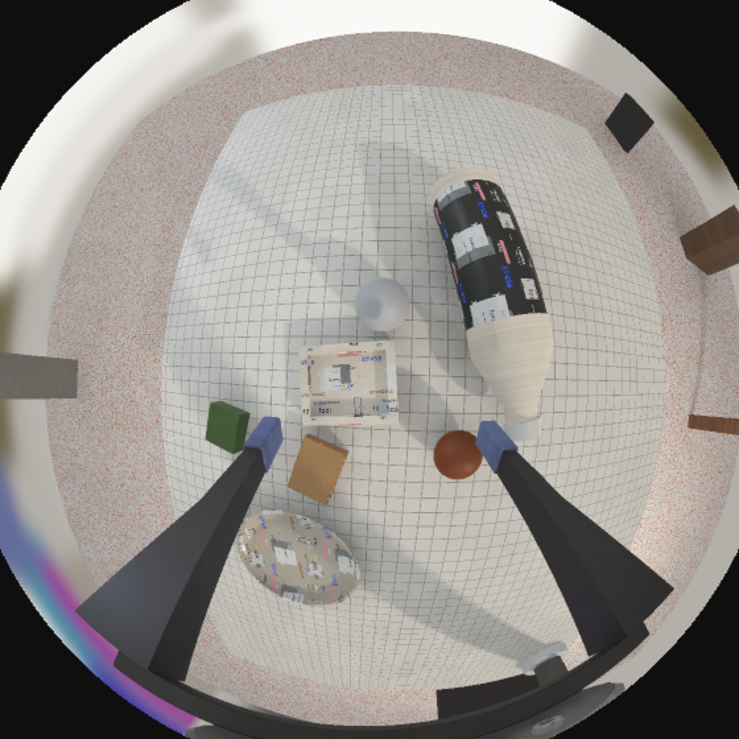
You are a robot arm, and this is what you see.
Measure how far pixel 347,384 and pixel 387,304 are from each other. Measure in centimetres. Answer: Around 7.4 centimeters.
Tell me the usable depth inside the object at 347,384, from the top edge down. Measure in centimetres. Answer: Around 0.8 centimeters.
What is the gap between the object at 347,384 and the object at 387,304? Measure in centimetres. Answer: Around 0.7 centimeters.
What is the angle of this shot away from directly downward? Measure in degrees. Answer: Around 6 degrees.
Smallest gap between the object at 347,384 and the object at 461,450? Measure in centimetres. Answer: Around 3.4 centimeters.
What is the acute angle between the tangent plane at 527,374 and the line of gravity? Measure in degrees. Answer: Around 62 degrees.
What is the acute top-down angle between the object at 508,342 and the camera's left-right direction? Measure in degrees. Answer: Around 81 degrees.
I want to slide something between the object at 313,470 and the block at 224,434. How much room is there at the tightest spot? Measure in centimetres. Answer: Around 5.8 centimeters.
